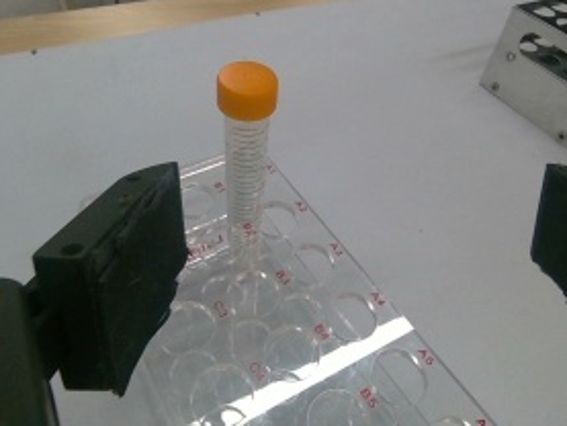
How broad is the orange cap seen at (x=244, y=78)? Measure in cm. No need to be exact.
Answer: 2 cm
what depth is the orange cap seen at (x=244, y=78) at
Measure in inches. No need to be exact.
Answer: 6 in
